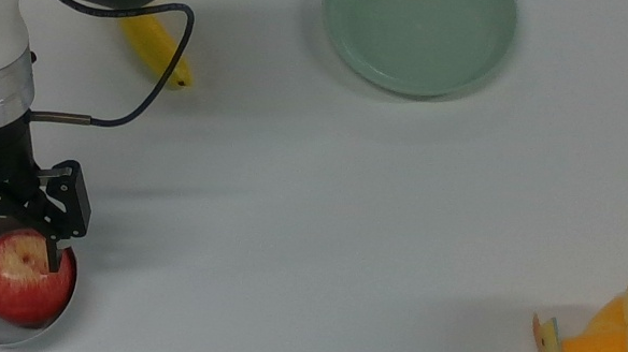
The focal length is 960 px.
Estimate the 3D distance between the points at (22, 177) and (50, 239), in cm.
6.6
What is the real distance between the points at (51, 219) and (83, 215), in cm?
2.7
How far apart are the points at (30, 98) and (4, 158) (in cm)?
4.8
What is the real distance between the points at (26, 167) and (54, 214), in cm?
6.9
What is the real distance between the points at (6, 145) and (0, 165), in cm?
1.6
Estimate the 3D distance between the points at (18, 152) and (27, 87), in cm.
5.5
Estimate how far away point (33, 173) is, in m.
0.73
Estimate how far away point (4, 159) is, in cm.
68.2
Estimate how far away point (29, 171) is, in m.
0.71
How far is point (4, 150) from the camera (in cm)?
67.8
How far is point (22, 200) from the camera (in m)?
0.73
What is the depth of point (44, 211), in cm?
76.5
